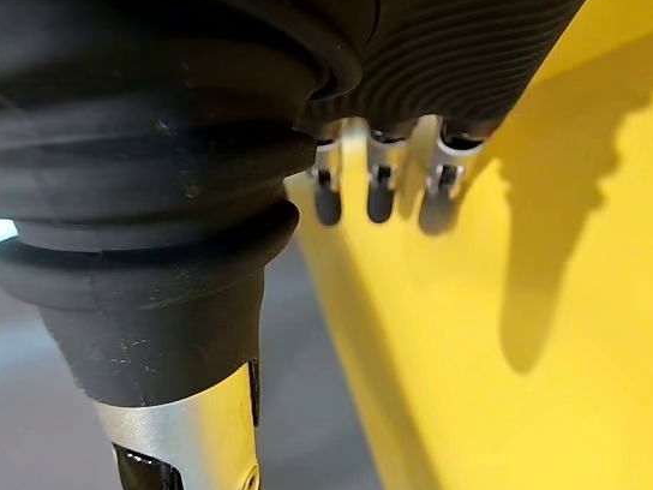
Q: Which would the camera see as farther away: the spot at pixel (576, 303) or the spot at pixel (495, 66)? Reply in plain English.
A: Comparing the spot at pixel (576, 303) with the spot at pixel (495, 66), the object at greater depth is the spot at pixel (576, 303).
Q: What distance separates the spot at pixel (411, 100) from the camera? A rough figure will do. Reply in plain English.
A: From where the picture was taken, the spot at pixel (411, 100) is about 9 cm away.
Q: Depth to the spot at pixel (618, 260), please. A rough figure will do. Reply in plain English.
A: The spot at pixel (618, 260) appears at a camera distance of 11 cm.
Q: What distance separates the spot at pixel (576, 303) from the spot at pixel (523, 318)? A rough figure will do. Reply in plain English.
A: The spot at pixel (523, 318) lies at a distance from the spot at pixel (576, 303) of about 3 cm.
